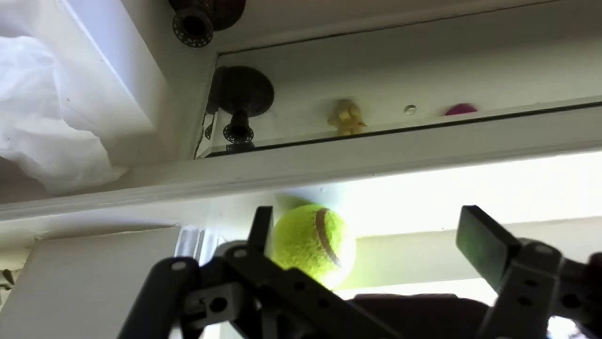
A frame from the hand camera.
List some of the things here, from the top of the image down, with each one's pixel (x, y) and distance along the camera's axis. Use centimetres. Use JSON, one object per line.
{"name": "pink round object", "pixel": [464, 108], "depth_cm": 56.2}
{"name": "small yellow figurine", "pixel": [346, 117], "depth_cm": 52.7}
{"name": "white plastic bag", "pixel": [35, 135], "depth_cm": 25.4}
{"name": "yellow tennis ball", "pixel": [315, 240], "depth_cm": 22.6}

